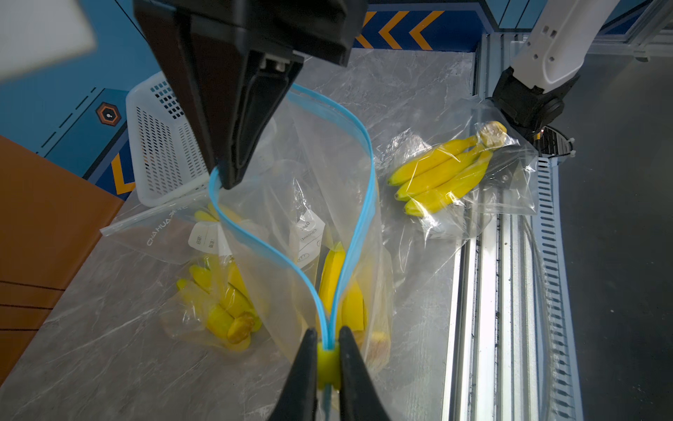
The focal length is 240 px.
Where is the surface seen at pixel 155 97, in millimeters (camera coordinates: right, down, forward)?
(-421, -247, 570)

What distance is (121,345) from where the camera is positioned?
16.10 inches

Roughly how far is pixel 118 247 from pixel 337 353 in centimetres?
60.7

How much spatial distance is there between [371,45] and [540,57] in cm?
50.1

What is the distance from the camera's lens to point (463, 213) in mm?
412

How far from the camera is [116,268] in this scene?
47.4 centimetres

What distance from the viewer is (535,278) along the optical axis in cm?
35.4

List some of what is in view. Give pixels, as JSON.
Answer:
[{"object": "blue zip strip", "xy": [358, 233]}, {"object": "banana", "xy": [330, 277]}]

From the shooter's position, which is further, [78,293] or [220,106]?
[78,293]

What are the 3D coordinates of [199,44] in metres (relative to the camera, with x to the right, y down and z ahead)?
(-0.048, -0.056, 0.087)

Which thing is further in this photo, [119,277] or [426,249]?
[119,277]

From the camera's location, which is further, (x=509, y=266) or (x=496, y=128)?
(x=509, y=266)

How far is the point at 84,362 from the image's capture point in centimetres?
40.6

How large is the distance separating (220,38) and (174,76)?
3.1cm

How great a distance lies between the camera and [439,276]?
377 millimetres

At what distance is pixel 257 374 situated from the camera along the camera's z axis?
358 millimetres

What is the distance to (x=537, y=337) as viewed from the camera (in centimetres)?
32.5

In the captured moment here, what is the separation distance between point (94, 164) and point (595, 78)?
106.4 cm
